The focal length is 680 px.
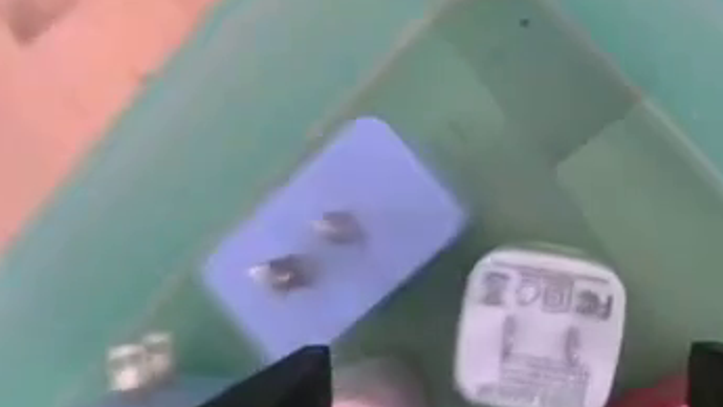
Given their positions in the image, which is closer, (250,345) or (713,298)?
(713,298)

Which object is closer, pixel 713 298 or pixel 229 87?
pixel 713 298

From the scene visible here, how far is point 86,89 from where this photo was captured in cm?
20.2

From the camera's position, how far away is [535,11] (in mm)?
170

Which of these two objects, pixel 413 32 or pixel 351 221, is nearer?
pixel 351 221

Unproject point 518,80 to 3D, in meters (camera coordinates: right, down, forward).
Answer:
(0.040, -0.031, 0.171)

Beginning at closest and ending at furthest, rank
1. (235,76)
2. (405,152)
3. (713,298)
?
1. (405,152)
2. (713,298)
3. (235,76)

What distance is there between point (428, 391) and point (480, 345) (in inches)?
2.13

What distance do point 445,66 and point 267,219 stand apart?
7.2cm

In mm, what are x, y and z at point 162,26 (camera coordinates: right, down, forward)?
(-52, -47, 195)

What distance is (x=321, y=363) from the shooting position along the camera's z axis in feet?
0.333

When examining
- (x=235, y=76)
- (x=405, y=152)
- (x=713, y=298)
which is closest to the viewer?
(x=405, y=152)

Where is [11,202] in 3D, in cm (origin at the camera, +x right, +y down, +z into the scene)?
(-9.8, 0.0, 20.8)

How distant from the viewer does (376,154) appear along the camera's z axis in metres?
0.122

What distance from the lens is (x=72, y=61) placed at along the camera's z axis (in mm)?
203

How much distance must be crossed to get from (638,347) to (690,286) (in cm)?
2.0

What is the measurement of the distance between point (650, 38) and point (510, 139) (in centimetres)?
4.2

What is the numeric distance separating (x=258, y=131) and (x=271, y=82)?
0.013 metres

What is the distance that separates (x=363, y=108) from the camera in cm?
18.1

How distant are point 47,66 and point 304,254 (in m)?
0.119

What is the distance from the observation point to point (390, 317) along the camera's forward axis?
0.180 metres

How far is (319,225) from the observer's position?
12.4 cm

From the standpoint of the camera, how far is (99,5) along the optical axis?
20.0 cm
